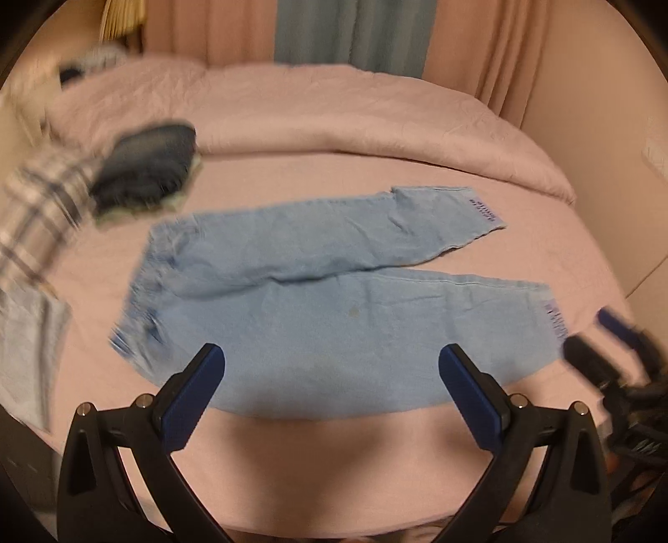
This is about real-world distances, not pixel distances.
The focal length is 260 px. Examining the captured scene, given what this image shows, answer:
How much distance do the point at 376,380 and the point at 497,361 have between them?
16.0 centimetres

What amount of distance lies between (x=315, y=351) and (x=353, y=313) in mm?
65

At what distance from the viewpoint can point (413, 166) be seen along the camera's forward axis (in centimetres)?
53.7

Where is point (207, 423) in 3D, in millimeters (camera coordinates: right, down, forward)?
(-140, 163, 220)

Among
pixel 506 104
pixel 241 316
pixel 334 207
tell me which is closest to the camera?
pixel 241 316

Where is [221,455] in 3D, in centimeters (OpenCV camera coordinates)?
(-11.9, 19.0, 20.0)

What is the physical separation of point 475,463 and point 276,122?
2.446 feet

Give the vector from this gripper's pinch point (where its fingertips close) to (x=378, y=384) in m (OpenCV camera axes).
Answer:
(0.046, 0.084, 0.124)

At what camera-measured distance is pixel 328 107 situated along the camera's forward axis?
2.141ft

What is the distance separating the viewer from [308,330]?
295 mm

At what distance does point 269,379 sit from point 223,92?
1099 mm

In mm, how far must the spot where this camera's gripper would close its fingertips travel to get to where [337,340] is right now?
162

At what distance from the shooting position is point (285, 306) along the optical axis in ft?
1.02

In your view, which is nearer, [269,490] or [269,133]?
[269,490]

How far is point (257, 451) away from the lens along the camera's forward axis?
0.680 feet

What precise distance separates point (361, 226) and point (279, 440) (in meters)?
0.30

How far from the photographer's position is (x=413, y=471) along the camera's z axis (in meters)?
0.19

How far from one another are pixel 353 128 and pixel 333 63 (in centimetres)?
80.1

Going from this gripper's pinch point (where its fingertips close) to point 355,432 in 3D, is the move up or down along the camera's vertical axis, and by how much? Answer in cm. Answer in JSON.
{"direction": "down", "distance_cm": 12.5}

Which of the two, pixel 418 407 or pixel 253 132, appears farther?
pixel 253 132

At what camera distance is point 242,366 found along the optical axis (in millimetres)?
265

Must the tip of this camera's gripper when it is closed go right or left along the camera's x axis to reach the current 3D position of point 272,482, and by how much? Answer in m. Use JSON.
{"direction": "left", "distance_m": 0.062}

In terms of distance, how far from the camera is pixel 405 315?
12.09 inches

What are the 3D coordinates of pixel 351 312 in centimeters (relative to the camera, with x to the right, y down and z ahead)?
(1.9, 4.6, 30.8)

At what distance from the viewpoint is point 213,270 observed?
337 millimetres

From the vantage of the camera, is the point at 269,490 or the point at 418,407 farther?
the point at 418,407

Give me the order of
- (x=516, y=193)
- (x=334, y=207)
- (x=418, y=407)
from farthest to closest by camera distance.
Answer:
(x=516, y=193)
(x=334, y=207)
(x=418, y=407)
